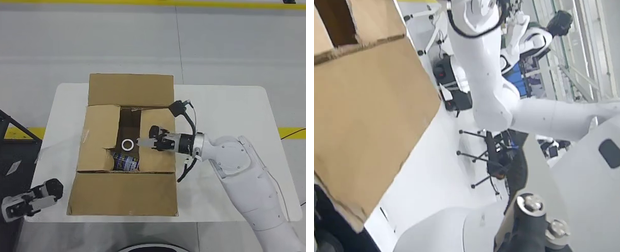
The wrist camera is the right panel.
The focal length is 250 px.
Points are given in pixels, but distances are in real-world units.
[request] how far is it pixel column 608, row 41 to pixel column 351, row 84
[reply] Around 7.226 m
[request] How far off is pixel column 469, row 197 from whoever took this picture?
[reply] Around 3.114 m
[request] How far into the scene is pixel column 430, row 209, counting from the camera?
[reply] Around 2.138 m
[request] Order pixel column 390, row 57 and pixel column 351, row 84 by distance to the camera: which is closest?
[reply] Pixel column 351, row 84
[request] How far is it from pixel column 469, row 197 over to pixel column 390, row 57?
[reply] Around 2.987 m
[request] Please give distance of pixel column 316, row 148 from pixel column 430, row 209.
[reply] Around 2.133 m
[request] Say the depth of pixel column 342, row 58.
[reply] Around 0.203 m
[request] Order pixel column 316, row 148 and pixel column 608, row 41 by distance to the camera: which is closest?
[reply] Pixel column 316, row 148
